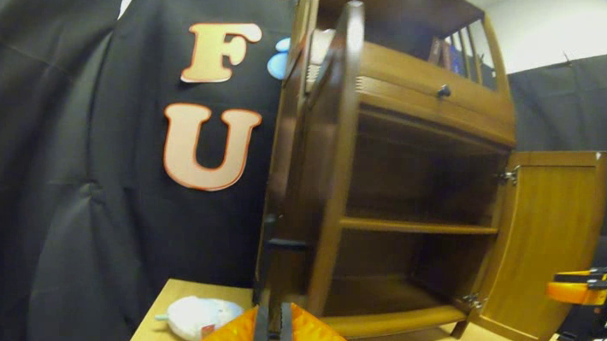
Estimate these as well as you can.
Input: Which is the closer of the two, the brown wooden shoe cabinet located at column 405, row 152 or the point at column 451, row 226? Tell me briefly.
Output: The point at column 451, row 226, I think.
Input: How far is the brown wooden shoe cabinet located at column 405, row 152 to the point at column 132, row 261? Give it in meters. Round it. Tell me briefly.
Output: Somewhere around 1.10 m.
Input: Determine the distance from the point at column 126, row 192 to the point at column 262, row 104. Give it in meters. Round it. Tell me briefly.
Output: Somewhere around 0.62 m.
Input: Distance of the point at column 133, row 155 from the lens? Give it in meters. Round it. Tell me briefly.
Output: Looks like 0.86 m.
Input: What is the depth value of the point at column 387, row 194? Give it in meters. Round it. Answer in a sentence.
Output: It's roughly 0.87 m from the lens.
Input: what depth is the point at column 274, row 108 at
Give it in meters. Round it. Answer in a sentence.
Output: It's roughly 0.95 m from the lens.
Input: Give the depth of the point at column 126, row 192 relative to the camera. Give it in meters. Round it. Tell me briefly.
Output: About 0.85 m from the camera.
